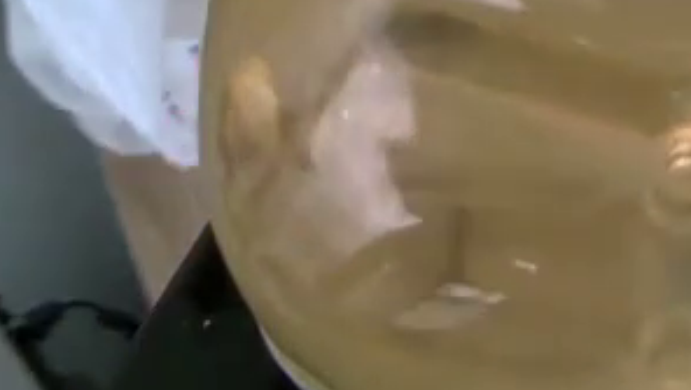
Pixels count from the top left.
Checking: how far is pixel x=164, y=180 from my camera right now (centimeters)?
~43.9 centimeters
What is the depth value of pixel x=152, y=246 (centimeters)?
~42.4 centimeters
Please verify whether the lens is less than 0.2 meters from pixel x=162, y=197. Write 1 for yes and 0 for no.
0
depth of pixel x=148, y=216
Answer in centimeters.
~43.1 centimeters
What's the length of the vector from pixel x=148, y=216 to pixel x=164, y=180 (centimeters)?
~2.1 centimeters
